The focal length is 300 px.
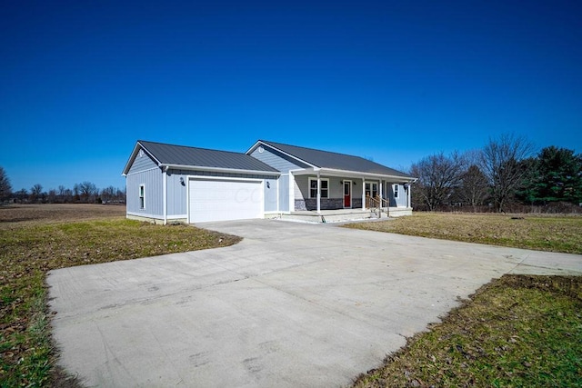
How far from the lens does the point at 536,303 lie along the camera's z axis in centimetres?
450

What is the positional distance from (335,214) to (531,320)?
13904 mm

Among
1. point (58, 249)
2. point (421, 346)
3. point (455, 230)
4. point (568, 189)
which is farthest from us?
point (568, 189)

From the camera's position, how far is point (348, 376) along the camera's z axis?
2.65 m

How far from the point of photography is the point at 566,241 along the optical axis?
10.4 metres

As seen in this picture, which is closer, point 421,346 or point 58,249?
point 421,346

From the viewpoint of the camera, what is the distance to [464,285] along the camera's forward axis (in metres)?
5.41

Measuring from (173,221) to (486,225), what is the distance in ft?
54.3

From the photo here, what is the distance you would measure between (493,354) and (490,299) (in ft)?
6.58

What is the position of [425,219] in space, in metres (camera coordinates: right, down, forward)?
(9.25, 1.76, 20.38)

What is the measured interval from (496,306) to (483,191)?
1448 inches

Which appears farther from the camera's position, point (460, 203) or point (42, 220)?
point (460, 203)

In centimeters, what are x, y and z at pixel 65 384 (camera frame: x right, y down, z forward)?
(-193, 163, 252)

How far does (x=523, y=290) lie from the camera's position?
516 cm

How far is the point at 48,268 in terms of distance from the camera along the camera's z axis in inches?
258

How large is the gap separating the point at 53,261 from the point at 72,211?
3359 centimetres

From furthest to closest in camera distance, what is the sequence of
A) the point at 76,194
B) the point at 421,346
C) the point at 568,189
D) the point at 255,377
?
the point at 76,194
the point at 568,189
the point at 421,346
the point at 255,377

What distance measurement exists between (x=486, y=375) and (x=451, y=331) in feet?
3.04

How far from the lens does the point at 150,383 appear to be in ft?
8.37

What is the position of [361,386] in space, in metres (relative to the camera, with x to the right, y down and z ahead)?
(0.60, 1.64, 2.51)

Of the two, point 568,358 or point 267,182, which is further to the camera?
point 267,182

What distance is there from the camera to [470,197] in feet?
119

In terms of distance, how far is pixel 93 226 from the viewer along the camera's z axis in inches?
604
